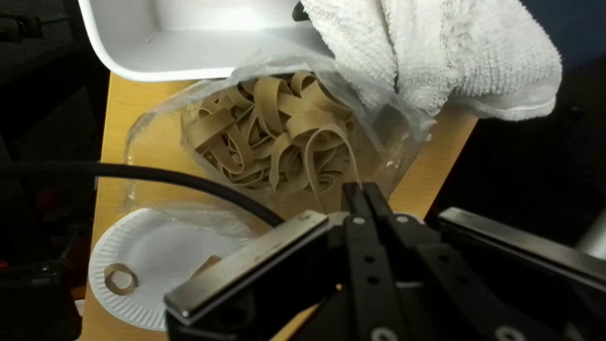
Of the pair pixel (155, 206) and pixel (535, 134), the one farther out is pixel (535, 134).
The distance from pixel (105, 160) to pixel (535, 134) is 1574 mm.
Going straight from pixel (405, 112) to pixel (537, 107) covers 114 mm.
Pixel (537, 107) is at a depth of 286 mm.
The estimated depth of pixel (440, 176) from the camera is 514 mm.
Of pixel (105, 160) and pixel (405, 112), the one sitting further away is pixel (105, 160).
